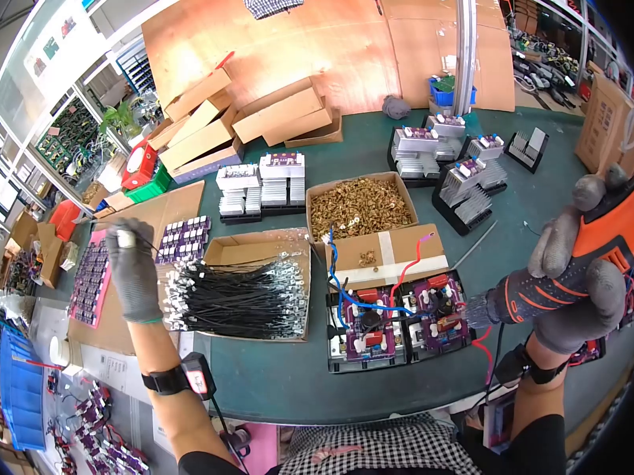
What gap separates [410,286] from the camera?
0.342 metres

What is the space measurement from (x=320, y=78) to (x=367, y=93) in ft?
0.536

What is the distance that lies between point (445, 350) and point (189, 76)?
104.6 centimetres

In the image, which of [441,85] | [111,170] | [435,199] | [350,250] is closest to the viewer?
[350,250]

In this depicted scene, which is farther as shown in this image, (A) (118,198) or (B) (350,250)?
(A) (118,198)

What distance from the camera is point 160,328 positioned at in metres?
0.268

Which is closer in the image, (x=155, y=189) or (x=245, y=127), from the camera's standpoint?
(x=245, y=127)

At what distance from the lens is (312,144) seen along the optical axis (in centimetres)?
68.7

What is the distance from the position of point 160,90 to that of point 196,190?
49.7cm

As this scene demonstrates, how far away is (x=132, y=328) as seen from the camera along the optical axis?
0.242m

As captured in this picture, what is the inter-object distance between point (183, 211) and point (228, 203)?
0.652ft

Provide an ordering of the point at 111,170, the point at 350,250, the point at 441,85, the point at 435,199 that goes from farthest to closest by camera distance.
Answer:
1. the point at 111,170
2. the point at 441,85
3. the point at 435,199
4. the point at 350,250

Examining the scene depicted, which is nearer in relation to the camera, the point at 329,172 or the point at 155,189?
the point at 329,172

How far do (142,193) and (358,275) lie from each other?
778 millimetres

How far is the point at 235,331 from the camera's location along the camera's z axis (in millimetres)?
413

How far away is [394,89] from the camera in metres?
0.675

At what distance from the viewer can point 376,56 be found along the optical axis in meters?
0.618

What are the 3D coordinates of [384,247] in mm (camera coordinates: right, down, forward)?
(118, 18, 414)

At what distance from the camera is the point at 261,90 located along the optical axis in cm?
70.7

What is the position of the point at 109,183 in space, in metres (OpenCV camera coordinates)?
(-0.775, -0.199, 0.657)

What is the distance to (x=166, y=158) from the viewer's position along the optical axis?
0.646 metres

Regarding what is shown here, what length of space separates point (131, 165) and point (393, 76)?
3.227 ft

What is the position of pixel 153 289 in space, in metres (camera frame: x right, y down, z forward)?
(-0.222, 0.075, 0.275)
